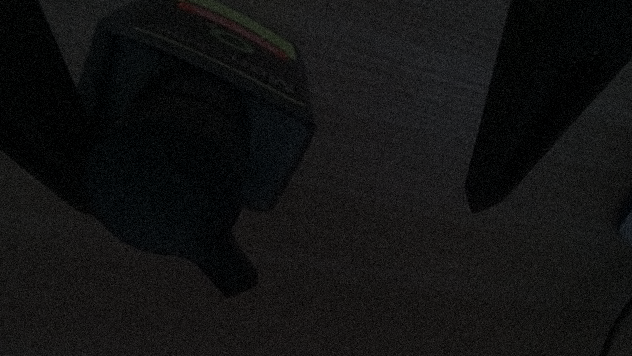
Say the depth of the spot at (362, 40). 21.0 cm
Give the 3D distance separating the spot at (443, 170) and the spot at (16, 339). 28.1 cm
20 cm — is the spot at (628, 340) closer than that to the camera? No
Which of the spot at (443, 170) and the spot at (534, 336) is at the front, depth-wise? The spot at (443, 170)
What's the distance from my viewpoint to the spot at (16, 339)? 28.1 cm
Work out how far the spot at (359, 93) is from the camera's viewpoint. 22.2 cm
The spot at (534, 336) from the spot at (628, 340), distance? 7.9 cm
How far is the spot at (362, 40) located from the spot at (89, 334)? 24.5 cm
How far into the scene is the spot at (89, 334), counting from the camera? 28.4 cm
